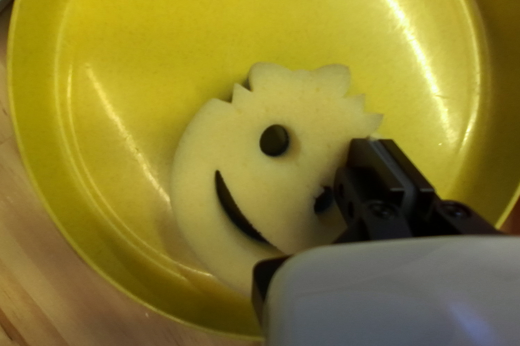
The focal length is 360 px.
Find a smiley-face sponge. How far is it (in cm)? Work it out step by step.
Location: (225, 149)
Edge pixels: (182, 232), (364, 100)
Size in the image = √((364 - 182)² + (232 - 100)²) = 225 px
Real size ≈ 9.6 cm
Depth = focal length × real size / size in the image = 360 × 9.6 / 225 = 15.4 cm
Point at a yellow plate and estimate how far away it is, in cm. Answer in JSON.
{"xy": [102, 39], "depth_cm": 18.7}
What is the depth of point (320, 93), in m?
0.153
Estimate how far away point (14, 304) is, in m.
0.209
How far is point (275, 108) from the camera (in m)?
0.155
